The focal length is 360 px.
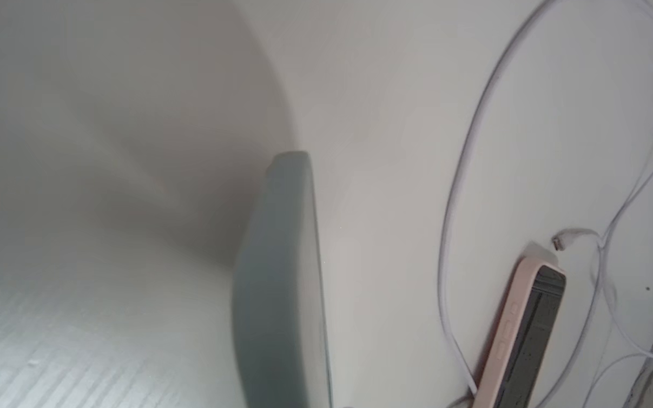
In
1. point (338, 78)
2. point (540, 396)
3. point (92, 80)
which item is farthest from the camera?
point (540, 396)

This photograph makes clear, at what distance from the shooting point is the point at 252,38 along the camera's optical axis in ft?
0.383

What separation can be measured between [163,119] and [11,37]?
3.6cm

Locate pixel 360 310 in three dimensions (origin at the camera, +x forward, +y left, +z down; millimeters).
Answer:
(176, -16, 49)

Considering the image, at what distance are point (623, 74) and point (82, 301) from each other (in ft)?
1.253

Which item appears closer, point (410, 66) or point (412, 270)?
point (410, 66)

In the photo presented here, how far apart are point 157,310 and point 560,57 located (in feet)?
0.860

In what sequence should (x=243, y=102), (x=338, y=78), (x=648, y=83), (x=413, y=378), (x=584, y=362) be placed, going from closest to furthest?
(x=243, y=102) → (x=338, y=78) → (x=413, y=378) → (x=648, y=83) → (x=584, y=362)

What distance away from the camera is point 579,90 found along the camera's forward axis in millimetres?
262

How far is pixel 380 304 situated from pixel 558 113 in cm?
17.8

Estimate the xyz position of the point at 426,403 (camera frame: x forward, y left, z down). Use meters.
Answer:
(0.236, -0.064, 0.122)

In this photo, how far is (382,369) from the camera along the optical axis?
198 mm

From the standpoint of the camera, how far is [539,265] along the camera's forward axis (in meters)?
0.261

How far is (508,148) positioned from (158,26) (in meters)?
0.201

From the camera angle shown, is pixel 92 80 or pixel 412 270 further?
pixel 412 270

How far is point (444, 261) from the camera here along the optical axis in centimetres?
20.7

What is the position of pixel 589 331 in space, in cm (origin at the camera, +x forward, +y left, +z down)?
(40.9, -28.8, 13.2)

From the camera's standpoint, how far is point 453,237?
0.211 metres

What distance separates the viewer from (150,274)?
0.369 ft

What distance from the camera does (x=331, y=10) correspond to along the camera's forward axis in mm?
132

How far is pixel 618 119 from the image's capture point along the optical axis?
317 mm

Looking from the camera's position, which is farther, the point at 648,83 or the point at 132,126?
the point at 648,83

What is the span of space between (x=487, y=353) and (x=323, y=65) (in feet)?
0.779
